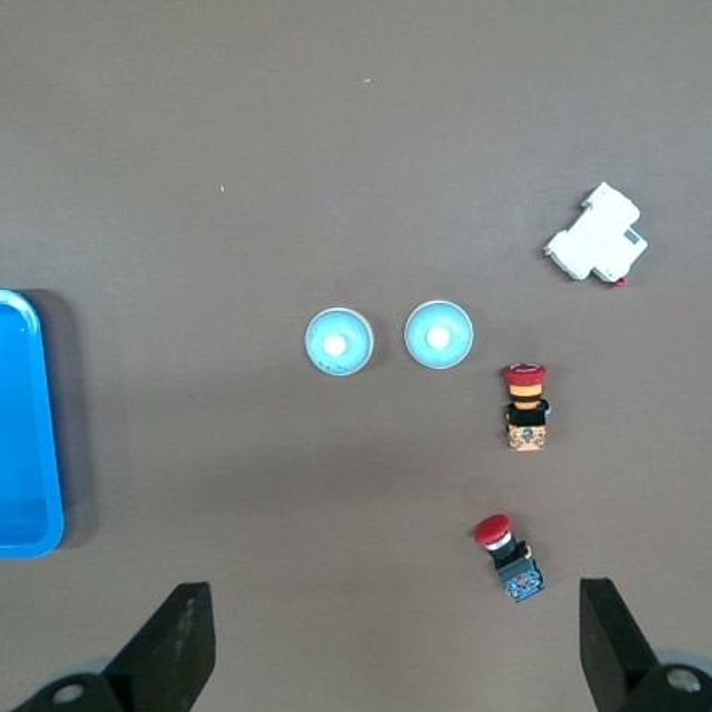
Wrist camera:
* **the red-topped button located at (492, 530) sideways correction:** right by 6.7cm
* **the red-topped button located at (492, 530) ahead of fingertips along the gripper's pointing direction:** 41.3cm
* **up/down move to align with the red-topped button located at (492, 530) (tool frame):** down by 14.6cm
